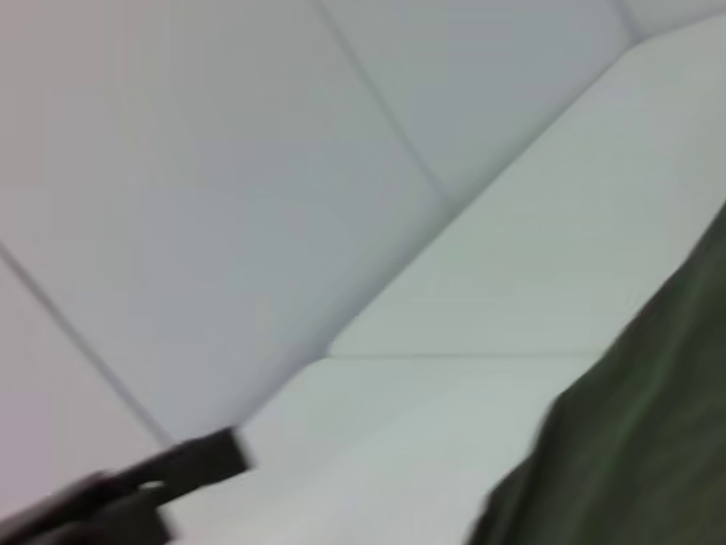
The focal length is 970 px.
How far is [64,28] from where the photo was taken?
857 millimetres

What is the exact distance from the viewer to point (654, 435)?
0.488m

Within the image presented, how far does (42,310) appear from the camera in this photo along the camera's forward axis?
843 mm

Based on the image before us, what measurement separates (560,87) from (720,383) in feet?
2.401

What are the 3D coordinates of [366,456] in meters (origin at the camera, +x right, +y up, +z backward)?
(0.002, -0.129, -0.686)

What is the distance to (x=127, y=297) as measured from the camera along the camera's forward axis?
2.896ft

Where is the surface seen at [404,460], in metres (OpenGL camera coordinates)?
(0.028, -0.125, -0.642)

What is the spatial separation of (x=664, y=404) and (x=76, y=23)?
0.612m

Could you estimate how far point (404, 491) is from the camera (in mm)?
609

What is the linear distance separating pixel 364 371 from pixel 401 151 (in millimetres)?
309

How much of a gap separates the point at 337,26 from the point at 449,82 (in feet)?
0.495

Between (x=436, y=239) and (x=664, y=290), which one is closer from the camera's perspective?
(x=664, y=290)

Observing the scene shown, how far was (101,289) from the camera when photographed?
2.859 feet

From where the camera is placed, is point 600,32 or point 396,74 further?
point 600,32

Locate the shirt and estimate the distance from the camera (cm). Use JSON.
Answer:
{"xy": [715, 441], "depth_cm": 45.6}

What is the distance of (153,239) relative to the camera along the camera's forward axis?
2.944 feet

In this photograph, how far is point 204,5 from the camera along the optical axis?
92.6cm

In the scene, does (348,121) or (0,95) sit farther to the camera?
(348,121)
